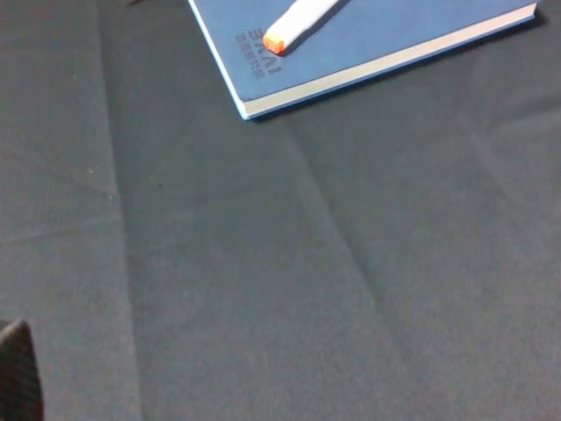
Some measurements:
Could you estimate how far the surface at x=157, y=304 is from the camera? 37.8 centimeters.
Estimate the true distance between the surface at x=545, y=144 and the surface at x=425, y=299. 12.7 centimeters.
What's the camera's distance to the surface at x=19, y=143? 44.4 centimeters.
